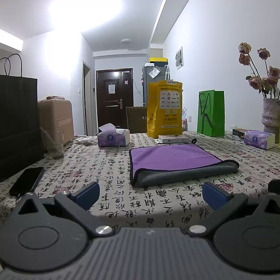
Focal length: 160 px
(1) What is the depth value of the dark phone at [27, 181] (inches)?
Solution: 14 in.
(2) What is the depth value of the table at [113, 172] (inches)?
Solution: 17 in.
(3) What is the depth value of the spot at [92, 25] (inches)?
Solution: 107 in.
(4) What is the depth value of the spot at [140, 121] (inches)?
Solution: 61 in.
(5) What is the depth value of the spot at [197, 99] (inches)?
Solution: 78 in.
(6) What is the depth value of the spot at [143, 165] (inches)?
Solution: 19 in.
